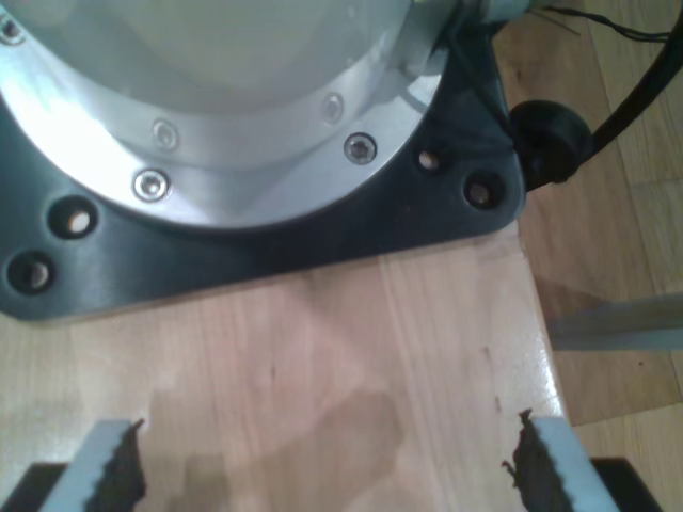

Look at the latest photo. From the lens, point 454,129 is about 187 millimeters away.
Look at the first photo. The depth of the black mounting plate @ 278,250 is 178 millimeters.
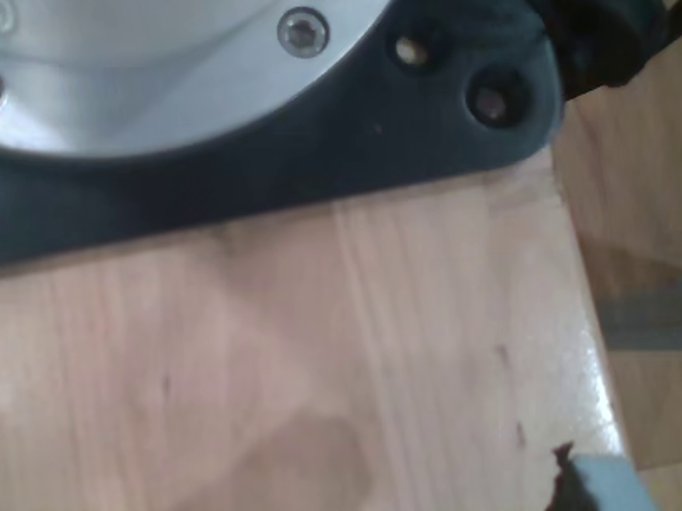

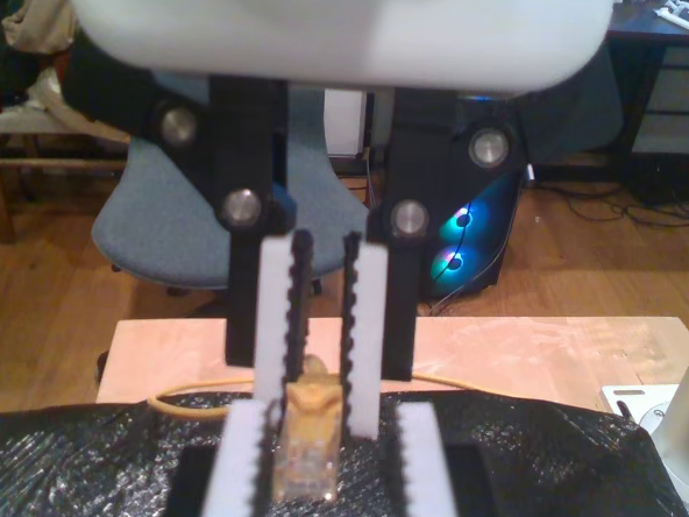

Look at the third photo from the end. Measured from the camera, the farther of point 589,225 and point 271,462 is point 589,225.
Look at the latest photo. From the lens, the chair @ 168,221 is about 1341 millimeters away.
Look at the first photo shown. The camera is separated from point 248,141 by 153 millimeters.
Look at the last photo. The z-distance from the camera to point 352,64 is 108 millimeters.
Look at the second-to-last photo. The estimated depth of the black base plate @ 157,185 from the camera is 176 millimeters.
